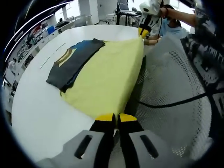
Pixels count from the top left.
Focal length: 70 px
If you measured from the camera, would the yellow sheet at (105, 80) or the garment at (75, 63) be closer?
A) the garment
B) the yellow sheet
-> B
How far off is point (78, 75) from whoever took this picture?
A) 3.3 inches
B) 4.7 inches
C) 6.6 inches
D) 9.3 inches
-> D
Quick one: depth of point (110, 30)?
A) 18.7 inches
B) 11.4 inches
-> A
Tell me how far into the scene point (104, 62) sits, measured from the camera.
A) 9.8 inches
B) 17.7 inches
C) 32.0 inches
D) 57.7 inches
-> A
How far into the scene is point (64, 131), counting from the camera?
A) 5.5 inches
B) 8.9 inches
-> A
From the camera's point of view, which is nearer: point (61, 50) or point (79, 65)?
A) point (61, 50)
B) point (79, 65)
-> B
i need the depth for point (102, 83)
A) 7.3 inches
B) 3.7 inches
-> A
Based on this photo, what's the distance between point (104, 62) and the yellow sheet at (105, 80)?
A) 14.6 inches
B) 29.5 inches
C) 7.2 inches
D) 3.6 inches
-> D
